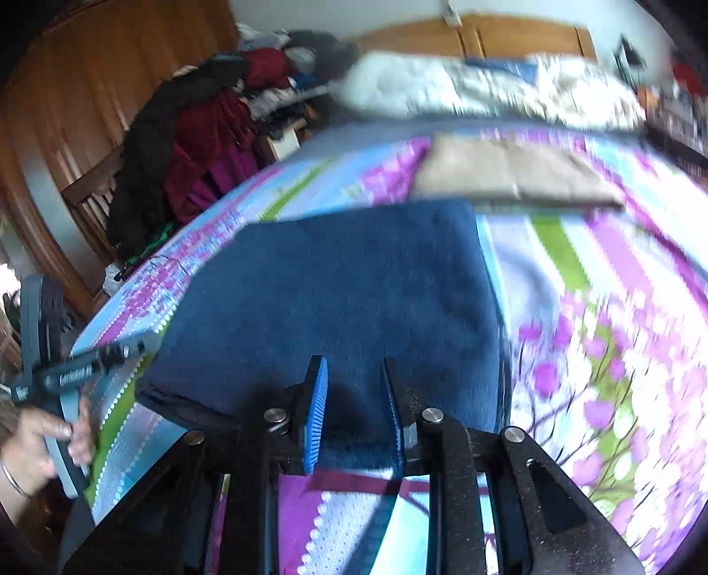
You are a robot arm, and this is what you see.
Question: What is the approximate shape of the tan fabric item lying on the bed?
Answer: The tan fabric item is roughly rectangular.

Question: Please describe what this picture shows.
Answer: The picture shows a bed with a colorful patterned cover, on which lie a dark blue fabric item and a tan one, with black gripper jaws in the foreground, a hand holding a similar device at the left, and a pile of clothes beside the bed.

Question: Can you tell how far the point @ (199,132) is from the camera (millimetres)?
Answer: 810 mm

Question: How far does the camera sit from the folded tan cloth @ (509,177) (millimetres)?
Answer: 287 mm

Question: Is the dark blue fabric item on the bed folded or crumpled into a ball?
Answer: The dark blue fabric item is folded.

